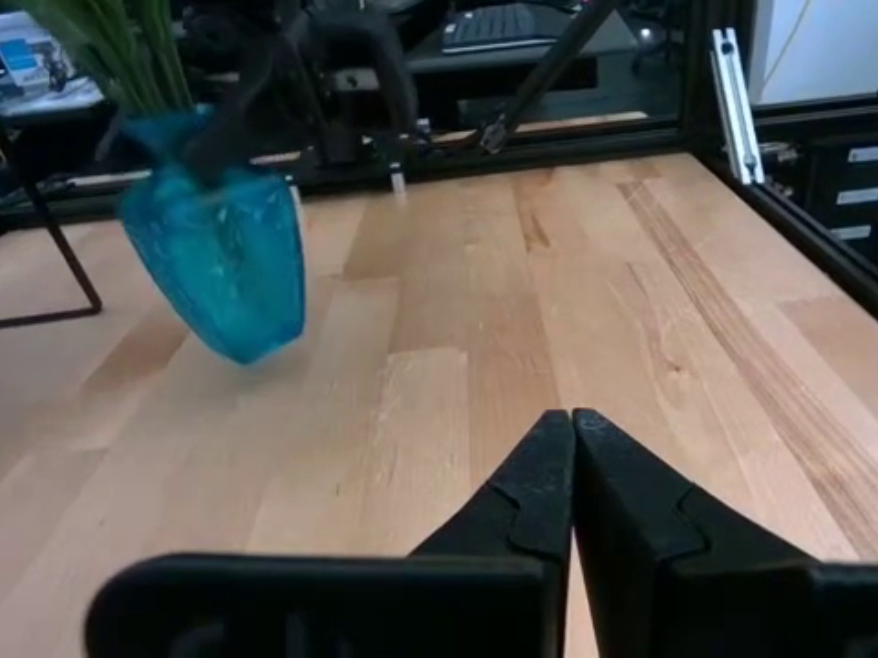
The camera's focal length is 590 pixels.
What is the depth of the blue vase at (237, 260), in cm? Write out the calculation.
Physical size: about 13.0 cm
Edges: (150, 119), (287, 341)
Size in pixels = sqrt((287 - 150)^2 + (341 - 119)^2) = 261 px
Distance from the camera = focal length * physical size / size in pixels = 590 * 13.0 / 261 = 29.4 cm
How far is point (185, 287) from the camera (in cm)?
29.4
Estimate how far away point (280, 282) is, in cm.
32.4
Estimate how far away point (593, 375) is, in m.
0.32
